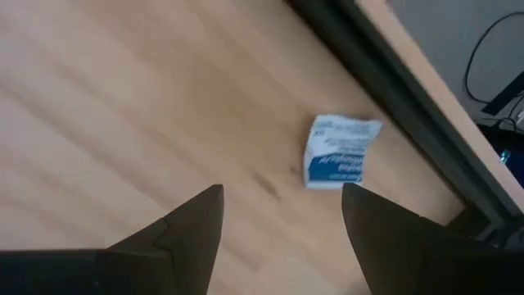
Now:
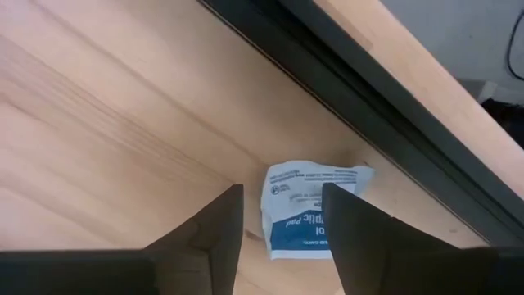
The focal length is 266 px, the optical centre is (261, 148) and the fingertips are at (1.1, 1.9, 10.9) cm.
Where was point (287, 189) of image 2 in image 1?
[324, 134]
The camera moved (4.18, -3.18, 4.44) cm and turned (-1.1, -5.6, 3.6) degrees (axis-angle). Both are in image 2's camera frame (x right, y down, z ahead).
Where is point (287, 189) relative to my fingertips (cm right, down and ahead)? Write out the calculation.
Same point in image 1: (324, 134)
Lens distortion: small
With the camera's turn undone = (324, 134) rotated by (1.1, 5.6, -3.6) degrees = (351, 124)
Shift in y = 124 - 189 = -65 px
Pixels from centre = 124 - 148 = -24 px
Depth = (focal length · move down - pixels from centre · move ahead) / shift = (266 · (-3.18) - (-24) · 4.44) / (-65) = (-845.88 - (-106.56)) / (-65) = -739.32 / (-65) = 11.4 cm
Right of the camera = (x - centre x) · depth / focal length = (287 - 261) · 11.4 / 266 = 1.1 cm
Down from the camera = (y - centre y) · depth / focal length = (189 - 148) · 11.4 / 266 = 1.8 cm
From the fingertips = (right, down, depth) - fingertips = (1.1, 1.8, 11.4) - (1.1, 1.9, 10.9) = (0.0, -0.1, 0.5) cm
Between the fingers? yes
